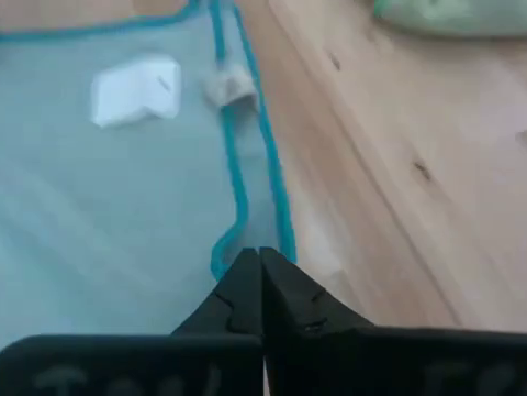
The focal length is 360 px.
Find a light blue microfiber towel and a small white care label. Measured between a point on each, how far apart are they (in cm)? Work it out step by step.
Light blue microfiber towel: pixel (82, 221), depth ≈ 17.5 cm
Small white care label: pixel (136, 88), depth ≈ 20.0 cm
Gap in the image plane ≈ 7.6 cm
Depth gap = 20.0 - 17.5 = 2.5 cm
Straight-line distance = √(gap in the image plane² + depth gap²) = √(7.6² + 2.5²) = 8.0 cm
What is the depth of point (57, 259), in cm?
16.9
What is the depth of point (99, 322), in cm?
15.8
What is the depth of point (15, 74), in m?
0.210
